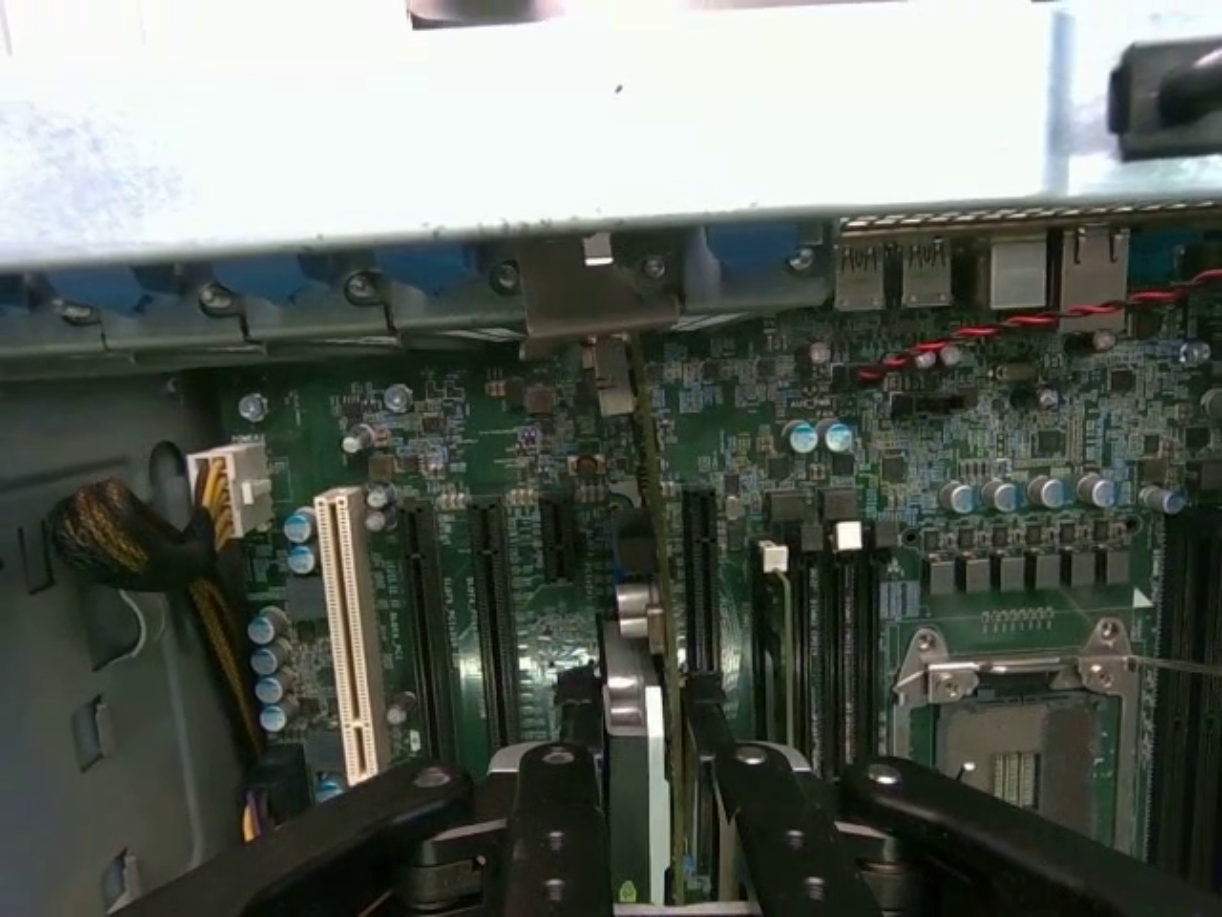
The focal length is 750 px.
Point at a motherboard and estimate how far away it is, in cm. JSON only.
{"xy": [909, 558], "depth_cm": 22.2}
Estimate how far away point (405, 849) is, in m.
0.09
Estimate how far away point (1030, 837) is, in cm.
8.2
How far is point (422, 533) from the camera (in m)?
0.21
